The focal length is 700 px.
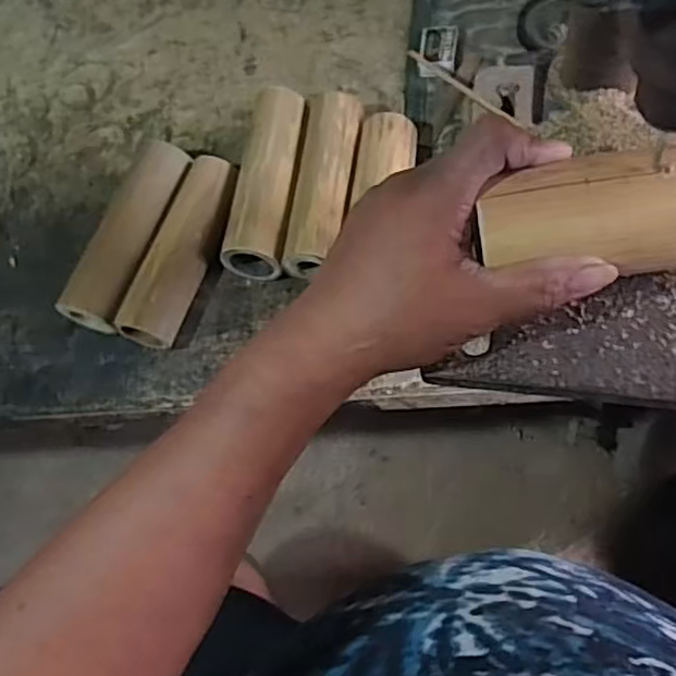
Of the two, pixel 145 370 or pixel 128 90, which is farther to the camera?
pixel 128 90

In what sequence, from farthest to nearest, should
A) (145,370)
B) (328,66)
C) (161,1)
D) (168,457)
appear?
1. (161,1)
2. (328,66)
3. (145,370)
4. (168,457)

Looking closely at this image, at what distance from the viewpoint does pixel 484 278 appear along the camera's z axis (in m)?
0.299

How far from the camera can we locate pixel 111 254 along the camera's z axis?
63.4 centimetres

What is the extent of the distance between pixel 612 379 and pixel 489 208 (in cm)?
9.8

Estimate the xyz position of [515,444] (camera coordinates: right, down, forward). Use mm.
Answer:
(271, 163, 1054)

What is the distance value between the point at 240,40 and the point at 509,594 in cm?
65.7

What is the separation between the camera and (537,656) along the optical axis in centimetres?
34.8

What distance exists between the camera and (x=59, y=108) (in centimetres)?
78.6

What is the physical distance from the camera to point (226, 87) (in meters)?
0.764

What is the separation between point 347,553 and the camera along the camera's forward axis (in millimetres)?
1078

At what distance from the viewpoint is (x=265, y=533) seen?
1.098 m

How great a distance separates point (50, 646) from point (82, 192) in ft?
1.746

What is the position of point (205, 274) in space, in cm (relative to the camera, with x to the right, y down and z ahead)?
(-12.0, -5.8, 65.1)

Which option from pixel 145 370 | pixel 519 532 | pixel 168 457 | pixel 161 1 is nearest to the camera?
pixel 168 457

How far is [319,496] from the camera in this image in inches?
43.77

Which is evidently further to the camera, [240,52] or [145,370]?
[240,52]

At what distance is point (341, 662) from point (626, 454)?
74.7 cm

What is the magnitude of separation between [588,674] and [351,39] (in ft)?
2.191

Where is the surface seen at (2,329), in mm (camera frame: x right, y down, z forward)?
(-315, -8, 691)

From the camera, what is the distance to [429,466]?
1087 millimetres

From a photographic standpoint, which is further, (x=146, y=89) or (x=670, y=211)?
(x=146, y=89)

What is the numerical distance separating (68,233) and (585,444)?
0.747 m
